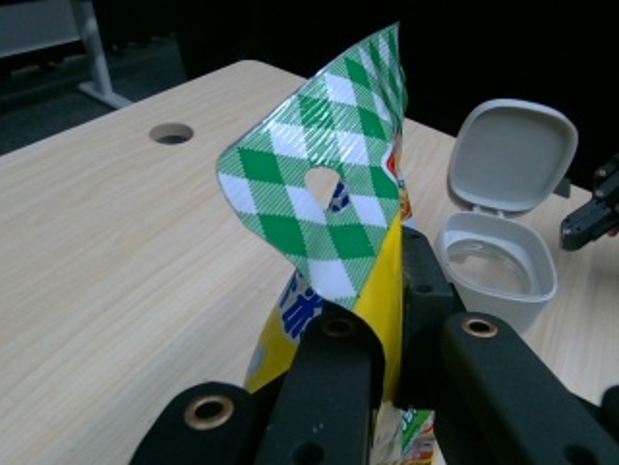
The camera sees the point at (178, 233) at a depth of 39.1 centimeters.
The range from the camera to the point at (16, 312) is 31.9 centimeters.
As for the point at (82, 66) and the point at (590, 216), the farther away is the point at (82, 66).
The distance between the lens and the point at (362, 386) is 5.9 centimeters.
